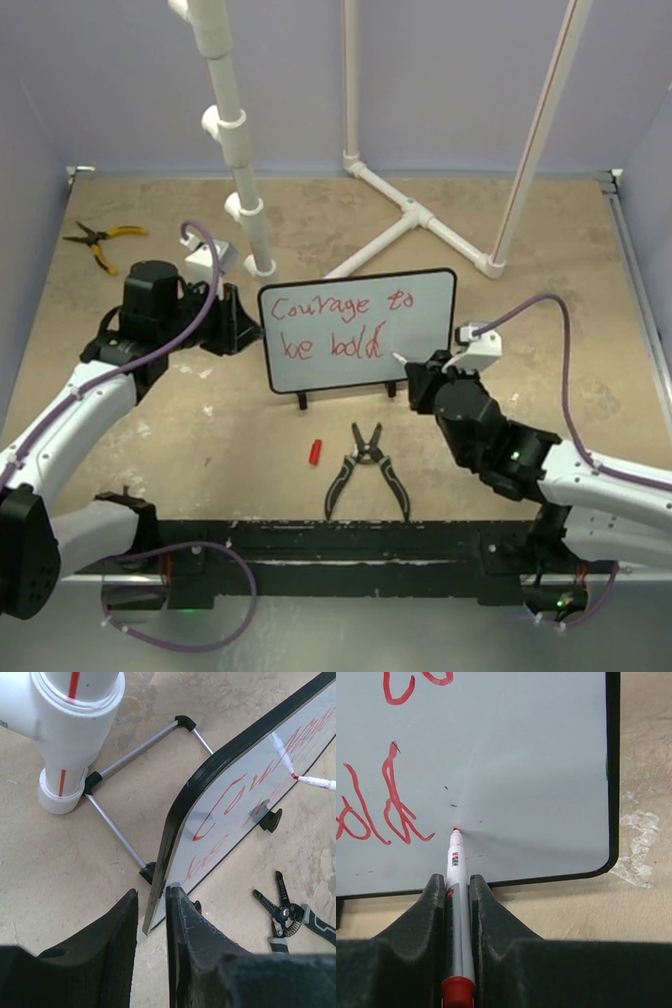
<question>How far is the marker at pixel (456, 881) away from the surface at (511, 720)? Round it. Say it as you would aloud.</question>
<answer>Eight centimetres.</answer>
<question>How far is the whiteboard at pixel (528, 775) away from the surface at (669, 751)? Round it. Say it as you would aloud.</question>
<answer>Sixteen centimetres.</answer>
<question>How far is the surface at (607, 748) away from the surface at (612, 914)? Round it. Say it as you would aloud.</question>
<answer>Thirteen centimetres.</answer>
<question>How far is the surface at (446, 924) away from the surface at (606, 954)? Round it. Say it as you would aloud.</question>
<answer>Eight centimetres.</answer>
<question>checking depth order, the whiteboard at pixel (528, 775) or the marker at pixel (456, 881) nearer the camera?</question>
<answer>The marker.</answer>
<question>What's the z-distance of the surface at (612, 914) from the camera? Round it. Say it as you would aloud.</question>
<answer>Twenty-four centimetres.</answer>
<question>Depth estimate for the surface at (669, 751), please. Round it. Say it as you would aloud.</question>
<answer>Twenty-seven centimetres.</answer>
